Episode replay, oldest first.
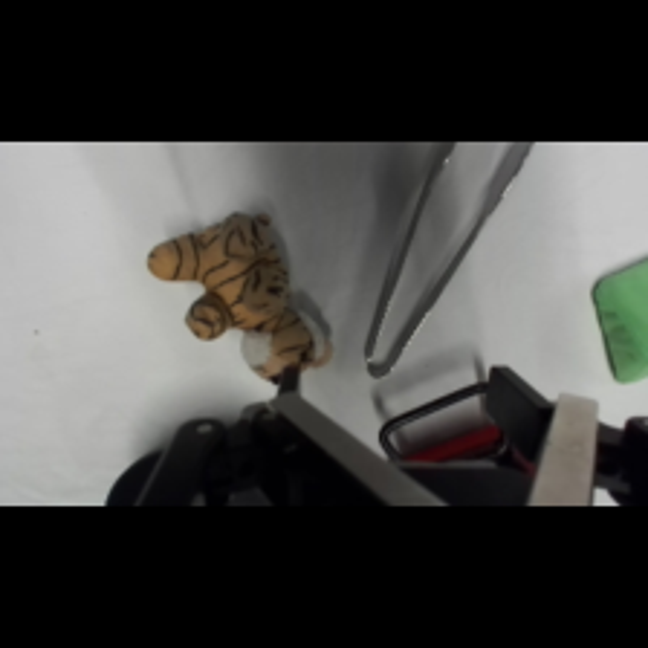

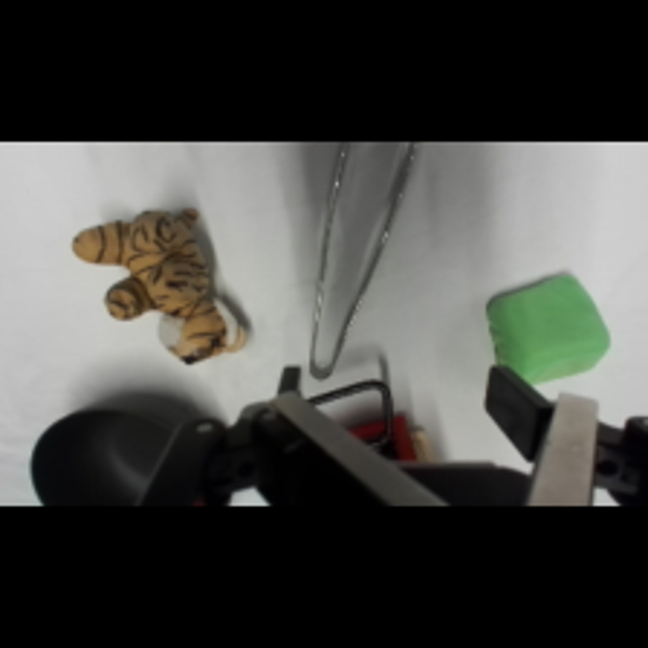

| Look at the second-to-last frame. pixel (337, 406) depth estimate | 32 centimetres |
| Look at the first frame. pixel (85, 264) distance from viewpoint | 29 centimetres |
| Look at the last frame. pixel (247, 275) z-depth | 31 centimetres |
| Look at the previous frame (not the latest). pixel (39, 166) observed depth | 27 centimetres |
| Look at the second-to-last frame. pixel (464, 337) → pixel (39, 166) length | 36 centimetres |
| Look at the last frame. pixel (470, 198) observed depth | 29 centimetres |
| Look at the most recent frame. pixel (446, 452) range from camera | 36 centimetres |
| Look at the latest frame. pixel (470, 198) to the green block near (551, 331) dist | 12 centimetres |
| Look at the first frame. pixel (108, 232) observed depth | 28 centimetres |
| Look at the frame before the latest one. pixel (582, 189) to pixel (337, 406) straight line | 26 centimetres |
